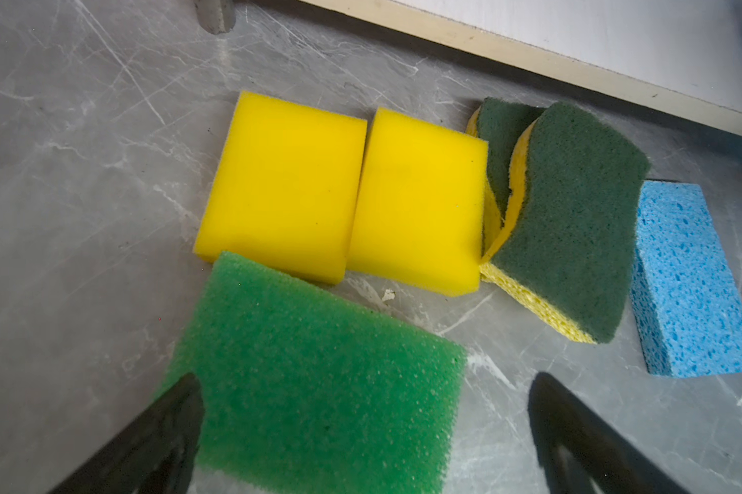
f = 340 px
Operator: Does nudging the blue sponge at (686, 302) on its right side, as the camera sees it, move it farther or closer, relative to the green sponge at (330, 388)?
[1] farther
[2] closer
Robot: 2
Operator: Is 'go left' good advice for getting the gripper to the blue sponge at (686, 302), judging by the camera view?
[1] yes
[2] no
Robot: 2
